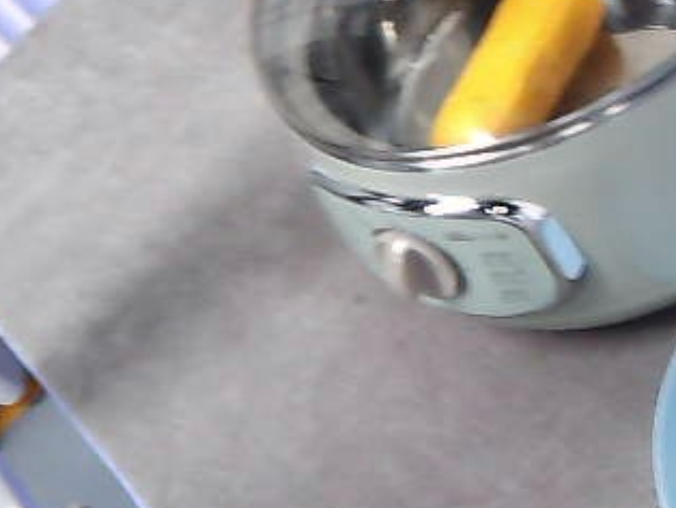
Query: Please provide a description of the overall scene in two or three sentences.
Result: A pale green pot-like appliance with a shiny rim and a control knob stands on a grey surface, with an elongated yellow object inside it. Part of a light blue object is visible at the right edge, and a bluish-grey item lies at the lower left. The image is somewhat blurred.
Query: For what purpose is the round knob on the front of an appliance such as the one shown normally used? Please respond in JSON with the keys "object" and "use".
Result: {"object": "knob", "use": "adjusting the settings of the appliance"}
Query: depth check: pixel (74,74) beyond pixel (466,334)? Write 1 for yes and 0 for no.
Result: 1
Query: Please tell me whether pixel (156,330) or pixel (670,134) is farther from the camera. Answer in a sentence.
Result: Depth comparison of pixel (156,330) and pixel (670,134): the farther is pixel (156,330).
Query: For pixel (186,252) and the steamer at (599,201), which is farther from the camera? Answer in a sentence.
Result: Of pixel (186,252) and the steamer at (599,201), the more remote from the camera is pixel (186,252).
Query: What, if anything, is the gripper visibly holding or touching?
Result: Nothing visible; no gripper is in view.
Query: how far away is the yellow corn at (517,50) from the camera in this shot
Answer in a sentence.
Result: In this image, the depth of the yellow corn at (517,50) is roughly 0.422 m.
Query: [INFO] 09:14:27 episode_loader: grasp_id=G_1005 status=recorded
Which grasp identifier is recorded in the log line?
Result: G_1005
